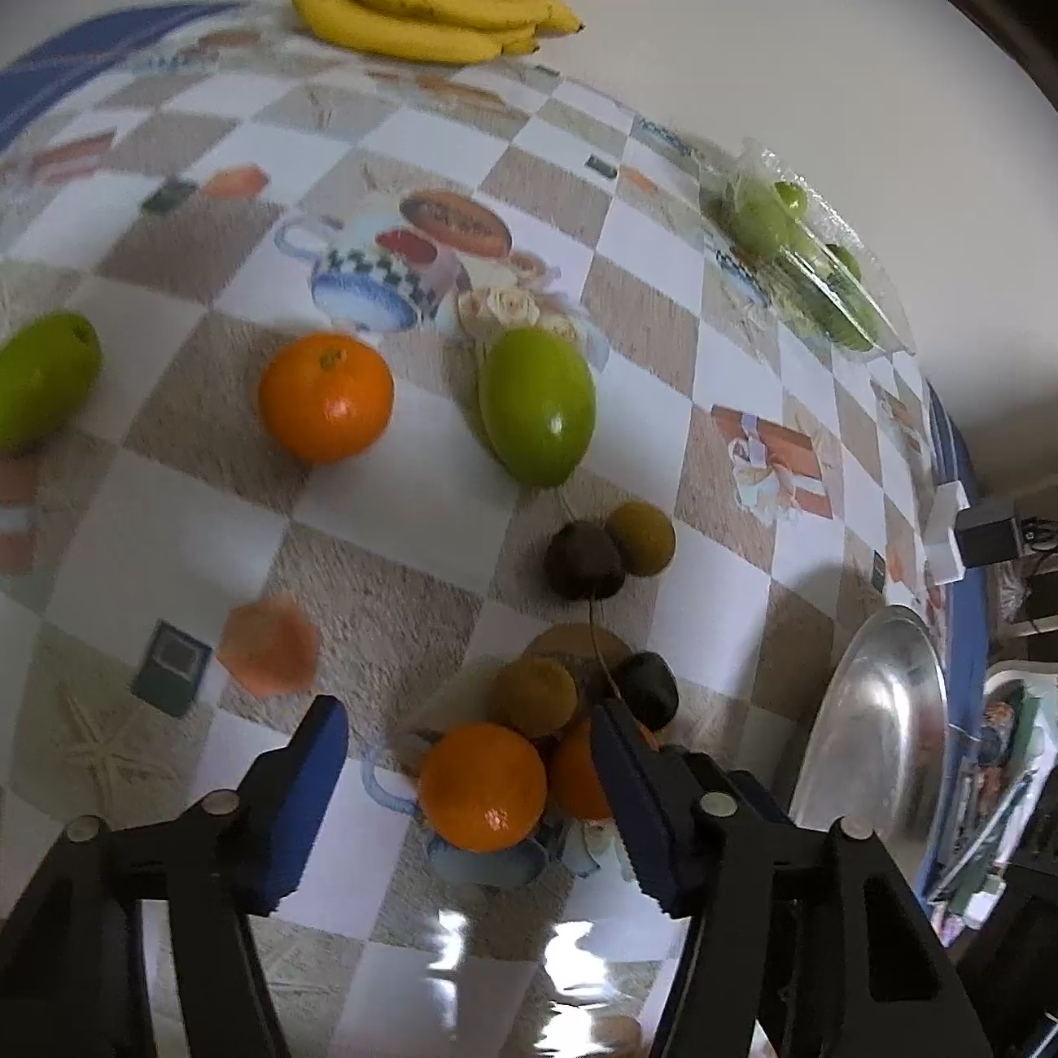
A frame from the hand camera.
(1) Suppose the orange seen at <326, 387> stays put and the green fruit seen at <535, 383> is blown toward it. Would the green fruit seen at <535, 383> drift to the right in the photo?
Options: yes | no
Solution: no
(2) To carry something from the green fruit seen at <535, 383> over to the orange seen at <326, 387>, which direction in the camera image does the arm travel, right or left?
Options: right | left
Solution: left
